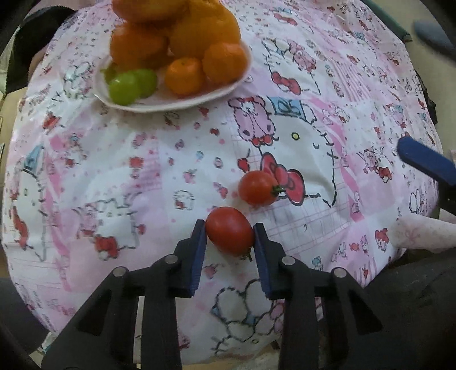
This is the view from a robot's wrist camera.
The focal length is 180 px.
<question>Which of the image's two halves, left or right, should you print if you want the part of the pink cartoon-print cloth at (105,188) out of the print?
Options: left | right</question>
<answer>right</answer>
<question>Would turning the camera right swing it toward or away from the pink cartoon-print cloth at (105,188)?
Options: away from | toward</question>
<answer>away from</answer>
